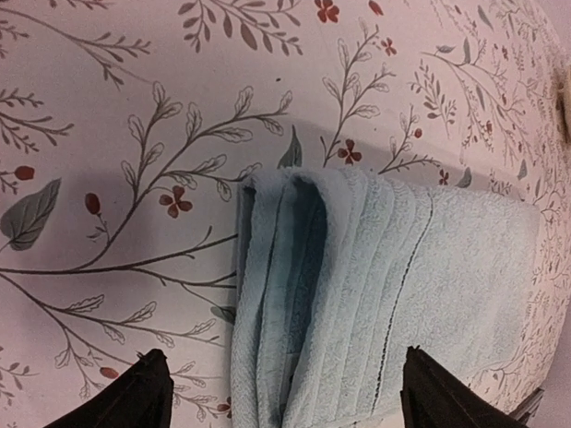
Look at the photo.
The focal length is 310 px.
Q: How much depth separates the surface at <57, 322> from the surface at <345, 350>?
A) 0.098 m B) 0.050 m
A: B
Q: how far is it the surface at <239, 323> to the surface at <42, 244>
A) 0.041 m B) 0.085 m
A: B
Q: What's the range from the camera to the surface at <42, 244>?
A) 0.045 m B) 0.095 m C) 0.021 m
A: B
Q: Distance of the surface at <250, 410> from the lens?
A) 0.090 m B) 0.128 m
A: B
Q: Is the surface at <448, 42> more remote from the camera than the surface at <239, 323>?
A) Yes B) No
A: A
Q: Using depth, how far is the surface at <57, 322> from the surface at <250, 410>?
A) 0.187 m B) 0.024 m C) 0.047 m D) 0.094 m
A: D
